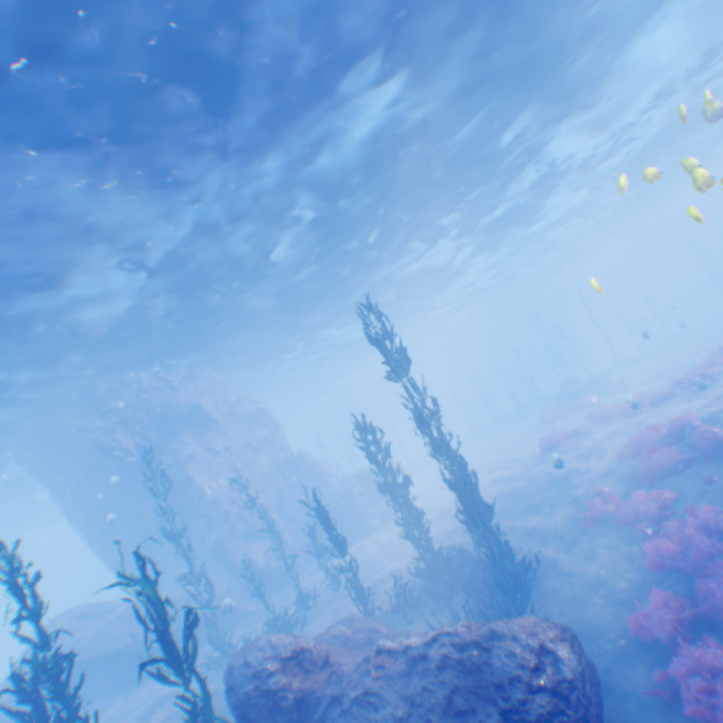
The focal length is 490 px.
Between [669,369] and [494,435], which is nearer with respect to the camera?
[669,369]

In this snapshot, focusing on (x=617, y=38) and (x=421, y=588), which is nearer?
(x=421, y=588)

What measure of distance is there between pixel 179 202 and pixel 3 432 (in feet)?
57.7

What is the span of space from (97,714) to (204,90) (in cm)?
1231

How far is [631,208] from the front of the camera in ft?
148

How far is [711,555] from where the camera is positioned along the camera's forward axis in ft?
32.9

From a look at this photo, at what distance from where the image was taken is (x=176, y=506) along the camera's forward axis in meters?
25.2

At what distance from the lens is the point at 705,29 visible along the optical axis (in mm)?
18906

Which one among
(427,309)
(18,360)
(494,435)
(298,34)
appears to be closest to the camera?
(298,34)

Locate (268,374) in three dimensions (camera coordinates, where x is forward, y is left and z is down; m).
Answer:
(38.84, 7.13, 1.04)

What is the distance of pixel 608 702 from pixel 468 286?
3807 cm

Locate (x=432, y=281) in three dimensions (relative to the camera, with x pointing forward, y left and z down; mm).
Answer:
(35854, -5406, -5897)

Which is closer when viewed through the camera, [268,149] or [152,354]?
[268,149]

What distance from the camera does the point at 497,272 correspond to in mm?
43644

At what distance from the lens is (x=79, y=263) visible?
49.4 feet

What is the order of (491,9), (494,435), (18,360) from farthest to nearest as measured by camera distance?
(494,435) → (18,360) → (491,9)

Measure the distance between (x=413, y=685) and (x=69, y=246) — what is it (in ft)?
45.3

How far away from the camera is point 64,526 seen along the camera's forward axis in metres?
63.2

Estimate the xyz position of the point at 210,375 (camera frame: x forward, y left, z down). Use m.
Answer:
(29.07, 8.64, 0.86)

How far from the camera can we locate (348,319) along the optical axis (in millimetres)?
34837

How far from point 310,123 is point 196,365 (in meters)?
18.2

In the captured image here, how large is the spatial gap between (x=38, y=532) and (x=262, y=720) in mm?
62115

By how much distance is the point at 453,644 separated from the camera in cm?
740
